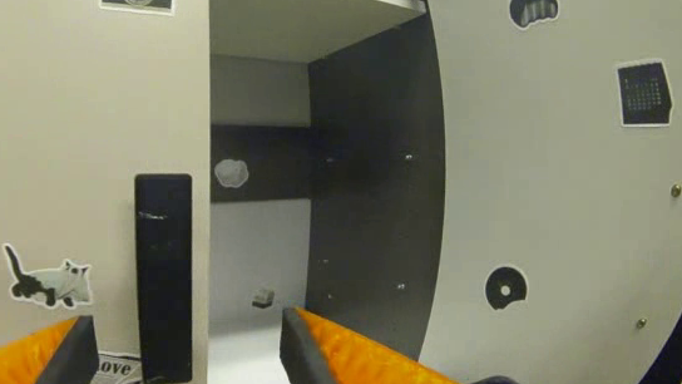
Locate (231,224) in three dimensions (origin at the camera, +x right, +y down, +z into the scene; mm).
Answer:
(-162, 56, 586)

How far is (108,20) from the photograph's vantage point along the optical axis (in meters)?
0.18

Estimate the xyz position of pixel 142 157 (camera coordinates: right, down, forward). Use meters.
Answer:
(-0.108, -0.020, 0.199)

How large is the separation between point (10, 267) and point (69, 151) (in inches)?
3.36

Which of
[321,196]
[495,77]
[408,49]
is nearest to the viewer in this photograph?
[495,77]

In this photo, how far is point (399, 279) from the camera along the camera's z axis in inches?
18.13

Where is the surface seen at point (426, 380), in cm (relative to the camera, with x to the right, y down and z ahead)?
(3.1, 6.2, 10.6)

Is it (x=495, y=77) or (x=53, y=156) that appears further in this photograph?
(x=495, y=77)

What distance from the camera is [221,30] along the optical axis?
0.40 metres

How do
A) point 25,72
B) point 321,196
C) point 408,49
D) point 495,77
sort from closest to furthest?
1. point 25,72
2. point 495,77
3. point 408,49
4. point 321,196

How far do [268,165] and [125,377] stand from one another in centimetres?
44.6

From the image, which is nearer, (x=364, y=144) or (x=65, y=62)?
(x=65, y=62)

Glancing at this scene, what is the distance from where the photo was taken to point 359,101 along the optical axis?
510 millimetres

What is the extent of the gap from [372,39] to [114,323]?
438 millimetres

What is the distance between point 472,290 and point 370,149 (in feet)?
0.77

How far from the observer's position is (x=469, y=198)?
36.9cm

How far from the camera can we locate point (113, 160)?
0.19 meters

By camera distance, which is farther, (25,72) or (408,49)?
(408,49)

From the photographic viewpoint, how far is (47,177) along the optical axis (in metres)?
0.17

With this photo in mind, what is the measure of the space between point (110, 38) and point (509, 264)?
1.178 feet

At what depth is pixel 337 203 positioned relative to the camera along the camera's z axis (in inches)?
22.40

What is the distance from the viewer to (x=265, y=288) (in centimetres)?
64.7

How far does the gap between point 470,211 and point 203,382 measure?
0.27 metres
